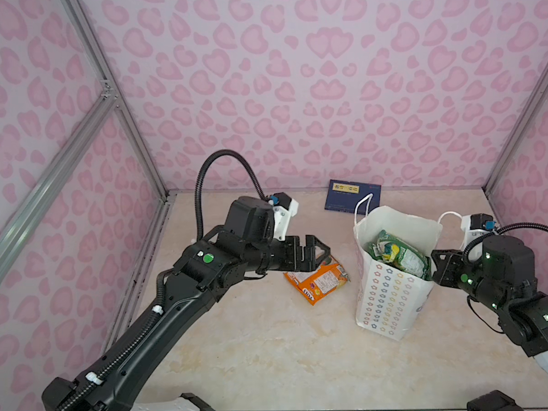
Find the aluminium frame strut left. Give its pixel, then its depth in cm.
(105, 106), 88.2 cm
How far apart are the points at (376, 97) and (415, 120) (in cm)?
15.5
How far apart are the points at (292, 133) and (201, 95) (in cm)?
28.8
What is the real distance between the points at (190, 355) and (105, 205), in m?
0.47
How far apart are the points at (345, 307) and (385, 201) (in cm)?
43.5
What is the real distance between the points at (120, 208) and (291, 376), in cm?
68.8
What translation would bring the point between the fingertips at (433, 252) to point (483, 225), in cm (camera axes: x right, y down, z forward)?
5.0, -6.0, -11.3
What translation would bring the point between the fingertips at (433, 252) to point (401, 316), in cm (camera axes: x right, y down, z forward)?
-4.9, 15.6, 7.1
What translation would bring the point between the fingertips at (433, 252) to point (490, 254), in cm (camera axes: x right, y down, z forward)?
1.3, -1.8, -20.4
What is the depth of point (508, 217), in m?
1.18
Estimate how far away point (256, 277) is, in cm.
61.7
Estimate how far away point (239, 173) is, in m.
1.21
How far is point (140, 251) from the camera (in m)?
1.12
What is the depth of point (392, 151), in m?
1.15
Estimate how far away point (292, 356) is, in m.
0.86
